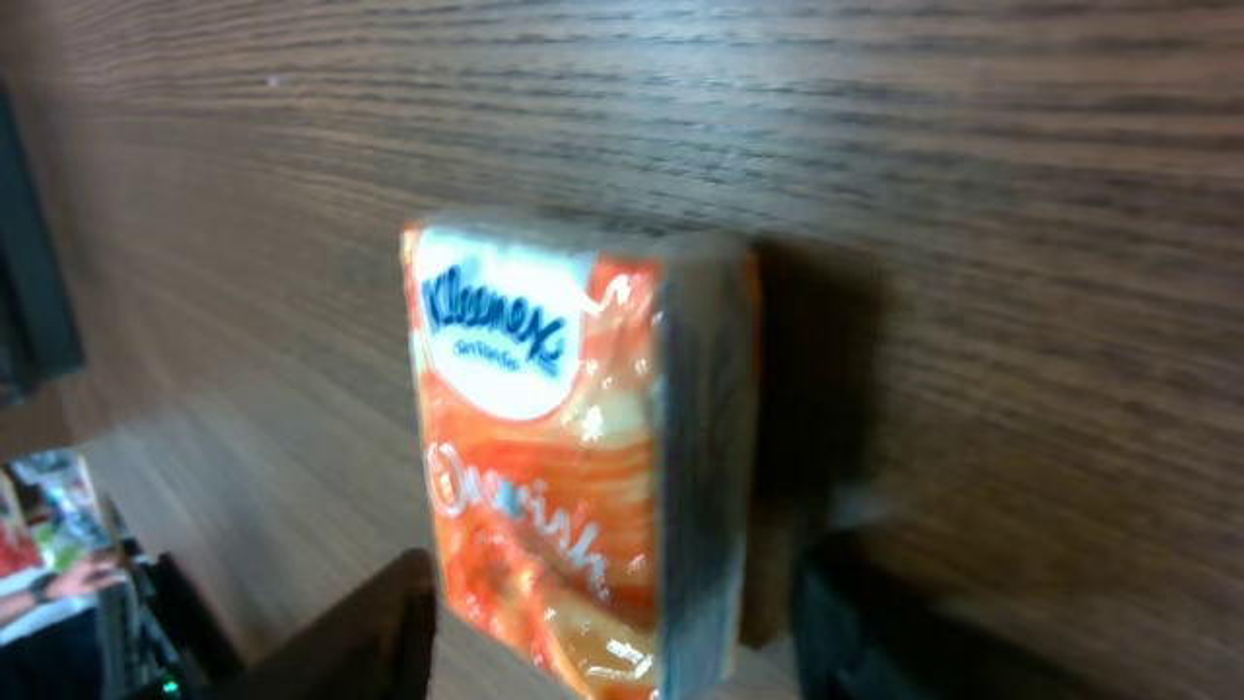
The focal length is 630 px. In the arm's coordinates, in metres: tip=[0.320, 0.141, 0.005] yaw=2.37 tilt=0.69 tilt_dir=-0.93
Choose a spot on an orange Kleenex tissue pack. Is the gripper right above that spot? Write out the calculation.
Orange Kleenex tissue pack: at (586, 319)
Spot straight below the gripper: (614, 580)
Offset right in the picture ≈ 0.003 m
Offset up in the picture ≈ 0.043 m
Picture right, in the arm's axes = (cos(yaw), sin(yaw)) = (cos(2.37), sin(2.37)) = (-0.717, 0.697)
Picture up, in the arm's axes = (-sin(yaw), cos(yaw)) = (-0.697, -0.717)
Move = offset right × picture right + offset up × picture up = 0.003 × (-0.717, 0.697) + 0.043 × (-0.697, -0.717) = (-0.032, -0.029) m
New position = tip + move = (0.320, 0.141) + (-0.032, -0.029) = (0.288, 0.112) m
Distance to move = √((-0.032)² + (-0.029)²) = 0.043 m
Lined up (within 0.02 m)? 0.043 ≥ 0.02, so no
